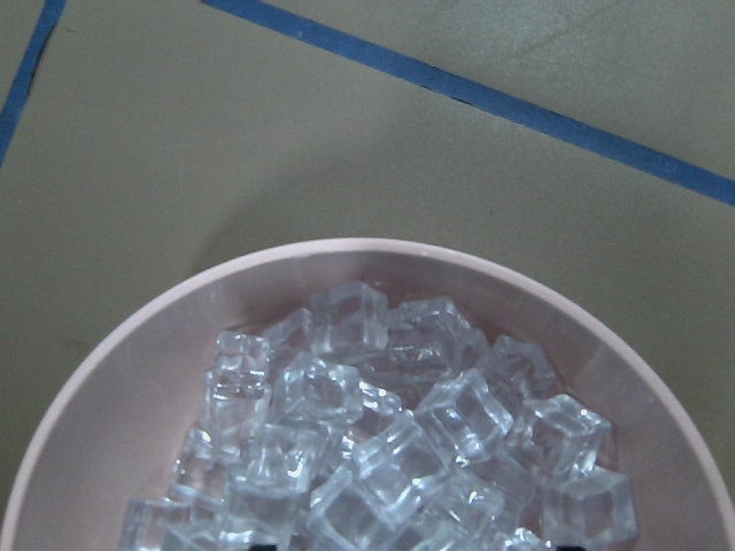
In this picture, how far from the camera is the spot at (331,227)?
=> 237 millimeters
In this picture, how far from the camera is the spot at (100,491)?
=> 176 millimeters
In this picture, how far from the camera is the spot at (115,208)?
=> 244 millimeters
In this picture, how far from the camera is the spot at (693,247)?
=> 227 millimeters
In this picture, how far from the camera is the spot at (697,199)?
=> 227 millimeters
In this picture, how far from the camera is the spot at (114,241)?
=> 244 millimeters
